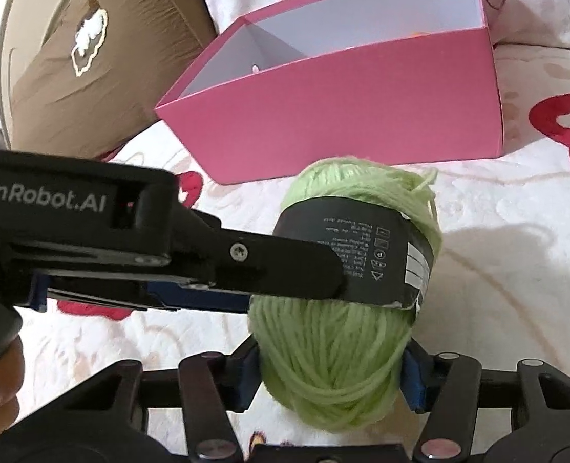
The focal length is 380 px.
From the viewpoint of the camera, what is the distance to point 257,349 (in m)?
0.120

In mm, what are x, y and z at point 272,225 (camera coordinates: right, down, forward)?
(-10, -5, 315)

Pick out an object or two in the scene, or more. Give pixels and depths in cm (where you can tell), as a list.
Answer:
- brown cushion [88, 51]: 56.4 cm
- band [381, 252]

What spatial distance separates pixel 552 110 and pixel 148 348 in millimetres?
381

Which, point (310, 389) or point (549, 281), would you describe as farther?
point (549, 281)

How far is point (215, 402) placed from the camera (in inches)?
2.89

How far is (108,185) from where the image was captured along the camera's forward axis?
68 millimetres

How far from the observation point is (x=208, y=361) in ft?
0.311

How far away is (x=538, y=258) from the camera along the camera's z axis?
0.591ft

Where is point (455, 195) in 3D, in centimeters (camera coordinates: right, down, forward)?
(11.6, -2.6, 24.3)

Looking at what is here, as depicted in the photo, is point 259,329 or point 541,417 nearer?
point 541,417

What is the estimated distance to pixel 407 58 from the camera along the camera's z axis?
8.39 inches

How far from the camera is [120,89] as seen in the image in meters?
0.571

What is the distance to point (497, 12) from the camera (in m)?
0.312

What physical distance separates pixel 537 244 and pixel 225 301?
175 millimetres

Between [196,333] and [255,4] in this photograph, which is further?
[255,4]

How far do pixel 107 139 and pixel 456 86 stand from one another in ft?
1.958

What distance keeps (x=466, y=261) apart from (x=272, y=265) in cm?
15.1
